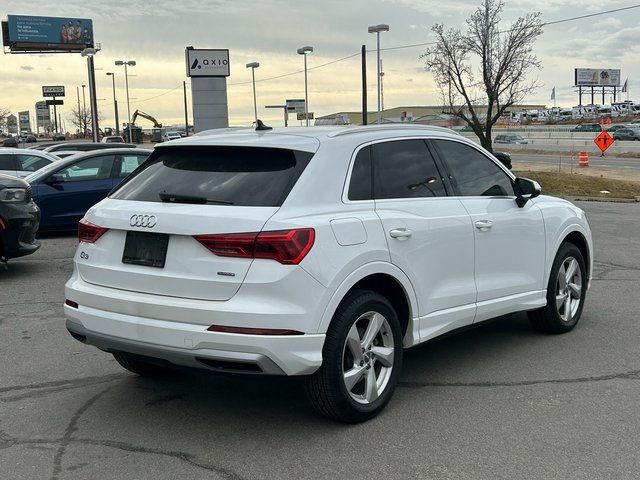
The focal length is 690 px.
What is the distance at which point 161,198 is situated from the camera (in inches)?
160

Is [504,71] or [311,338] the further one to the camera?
[504,71]

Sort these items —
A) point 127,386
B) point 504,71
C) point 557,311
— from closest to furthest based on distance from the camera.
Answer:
point 127,386
point 557,311
point 504,71

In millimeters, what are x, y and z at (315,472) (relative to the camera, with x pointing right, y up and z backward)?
(-23, -1190, -3531)

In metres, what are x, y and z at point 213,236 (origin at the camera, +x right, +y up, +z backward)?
(-0.57, 0.02, -3.67)

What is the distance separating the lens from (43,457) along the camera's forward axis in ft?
12.2

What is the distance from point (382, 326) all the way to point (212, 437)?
1.20 meters

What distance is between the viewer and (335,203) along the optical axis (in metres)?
3.99

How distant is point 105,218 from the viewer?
4.14 meters

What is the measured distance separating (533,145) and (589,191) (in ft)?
143

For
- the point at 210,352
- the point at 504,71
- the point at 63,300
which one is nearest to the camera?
the point at 210,352

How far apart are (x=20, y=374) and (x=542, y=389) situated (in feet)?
12.3

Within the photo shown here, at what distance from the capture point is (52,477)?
137 inches

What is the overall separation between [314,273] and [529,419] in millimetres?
1668

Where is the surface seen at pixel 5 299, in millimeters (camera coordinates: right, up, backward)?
(-3427, -648, -7520)

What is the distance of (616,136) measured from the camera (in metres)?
63.4

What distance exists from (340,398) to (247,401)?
878mm

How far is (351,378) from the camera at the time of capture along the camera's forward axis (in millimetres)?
4020

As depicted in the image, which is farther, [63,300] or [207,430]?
[63,300]

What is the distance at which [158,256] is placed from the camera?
3854 millimetres

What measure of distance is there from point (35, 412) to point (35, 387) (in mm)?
502

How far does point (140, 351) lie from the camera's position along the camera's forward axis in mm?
3854

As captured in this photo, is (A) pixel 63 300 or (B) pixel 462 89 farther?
(B) pixel 462 89
